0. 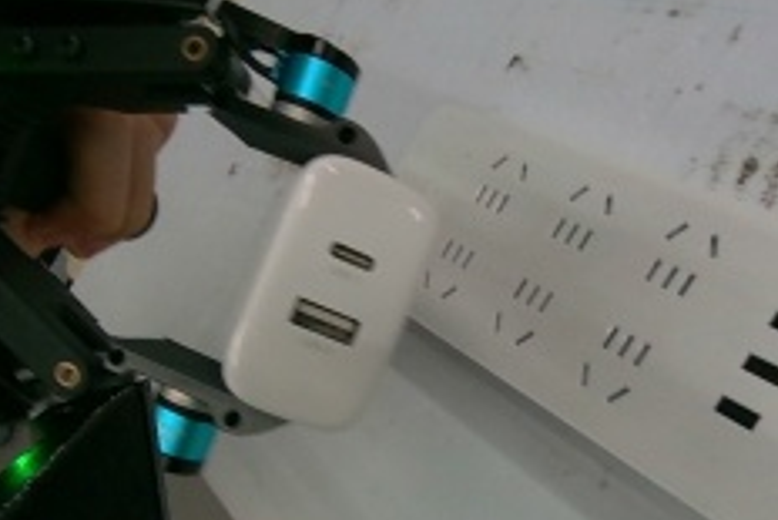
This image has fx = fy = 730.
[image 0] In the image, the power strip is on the right.
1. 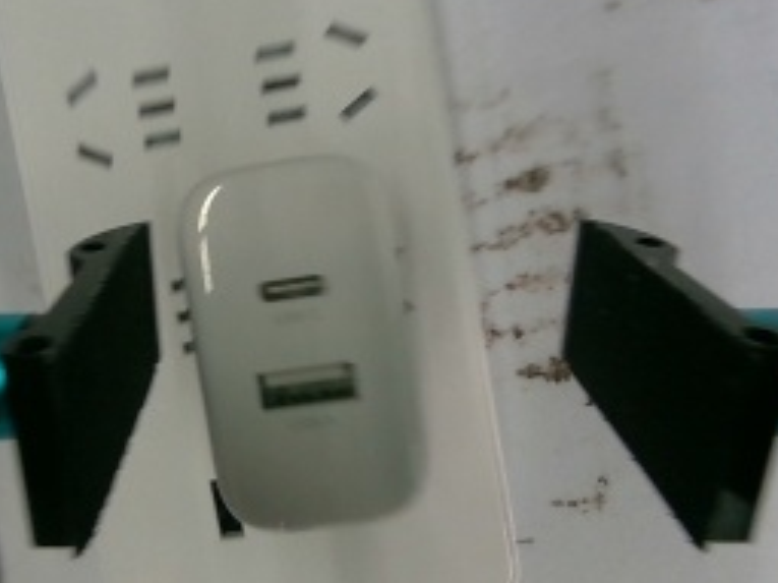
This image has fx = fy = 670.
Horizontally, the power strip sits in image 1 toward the left.
